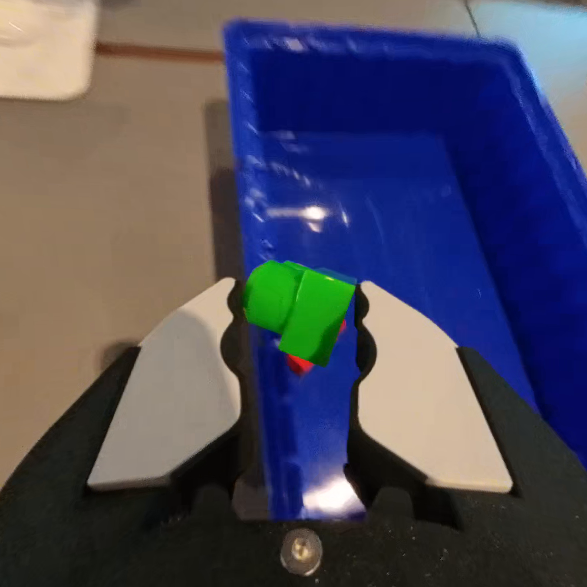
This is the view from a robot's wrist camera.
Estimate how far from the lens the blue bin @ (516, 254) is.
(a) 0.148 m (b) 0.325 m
(b) 0.325 m
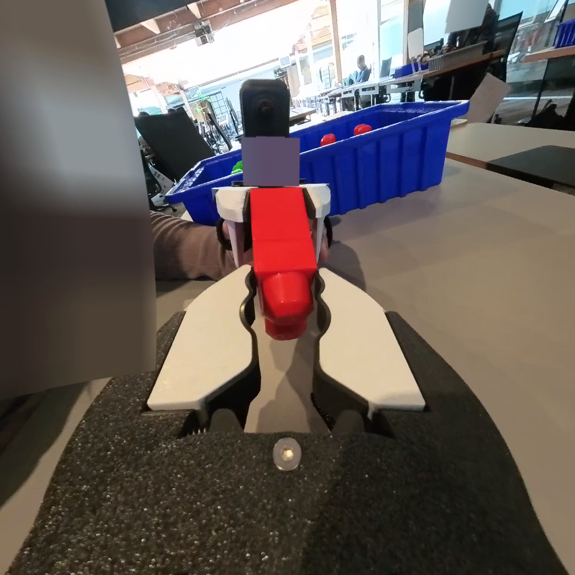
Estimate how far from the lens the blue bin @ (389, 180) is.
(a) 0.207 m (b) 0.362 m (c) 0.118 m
(b) 0.362 m
